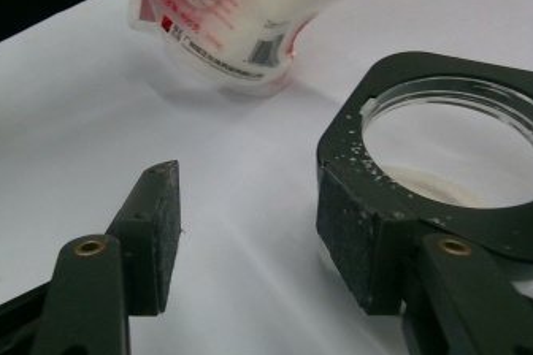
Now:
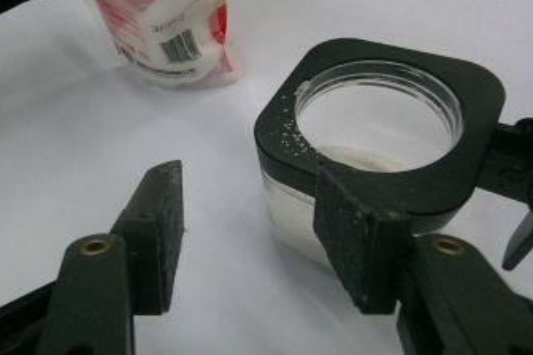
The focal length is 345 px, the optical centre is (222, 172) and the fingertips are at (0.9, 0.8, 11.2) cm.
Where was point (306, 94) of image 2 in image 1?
[372, 112]
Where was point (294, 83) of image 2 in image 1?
[359, 100]
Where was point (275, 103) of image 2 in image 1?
[339, 123]
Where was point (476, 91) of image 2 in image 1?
out of view
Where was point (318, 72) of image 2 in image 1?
[385, 88]
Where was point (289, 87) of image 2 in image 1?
[354, 106]
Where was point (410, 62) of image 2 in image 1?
[493, 79]
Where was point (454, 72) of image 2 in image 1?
out of view
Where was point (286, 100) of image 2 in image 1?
[351, 120]
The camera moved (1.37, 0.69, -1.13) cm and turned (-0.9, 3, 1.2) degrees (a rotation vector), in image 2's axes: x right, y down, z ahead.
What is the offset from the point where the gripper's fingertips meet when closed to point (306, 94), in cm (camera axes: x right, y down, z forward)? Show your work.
In image 1: (372, 112)
Lens distortion: small
Without the rotation = (372, 112) rotated by (0.9, -3, -1.2) degrees = (350, 105)
Shift in x = 350 - 306 = 44 px
Pixels from centre = 350 - 222 = 128 px
Depth = (focal length · move right - pixels from centre · move ahead) / shift = (345 · 1.37 - 128 · (-1.13)) / 44 = (472.65 - (-144.64)) / 44 = 617.29 / 44 = 14.0 cm
Right of the camera = (x - centre x) · depth / focal length = (306 - 222) · 14.0 / 345 = 3.4 cm
Down from the camera = (y - centre y) · depth / focal length = (94 - 172) · 14.0 / 345 = -3.2 cm
From the fingertips = (right, down, depth) - fingertips = (3.4, -3.2, 14.0) - (0.9, 0.8, 11.2) = (2.5, -4.0, 2.8) cm
If I closed now, would that point be between the fingertips? no
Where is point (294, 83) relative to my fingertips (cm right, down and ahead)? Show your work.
In image 1: (359, 100)
Lens distortion: small
Without the rotation = (359, 100) rotated by (0.9, -3, -1.2) degrees = (337, 93)
Shift in x = 337 - 294 = 43 px
Pixels from centre = 337 - 222 = 115 px
Depth = (focal length · move right - pixels from centre · move ahead) / shift = (345 · 1.37 - 115 · (-1.13)) / 43 = (472.65 - (-129.95)) / 43 = 602.6 / 43 = 14.0 cm
Right of the camera = (x - centre x) · depth / focal length = (294 - 222) · 14.0 / 345 = 2.9 cm
Down from the camera = (y - centre y) · depth / focal length = (83 - 172) · 14.0 / 345 = -3.6 cm
From the fingertips = (right, down, depth) - fingertips = (2.9, -3.6, 14.0) - (0.9, 0.8, 11.2) = (2.0, -4.4, 2.8) cm
If I closed now, would that point be between the fingertips? no
